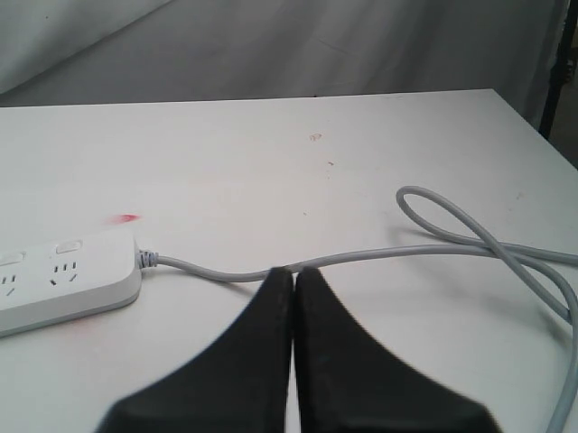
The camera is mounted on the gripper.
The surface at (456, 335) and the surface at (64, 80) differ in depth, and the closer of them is the surface at (456, 335).
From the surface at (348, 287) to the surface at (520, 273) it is 0.13 m.
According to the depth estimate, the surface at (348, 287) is 0.36 m from the camera.
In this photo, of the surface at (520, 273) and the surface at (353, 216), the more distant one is the surface at (353, 216).
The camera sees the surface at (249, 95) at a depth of 0.97 m.
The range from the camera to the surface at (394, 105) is 0.64 m.
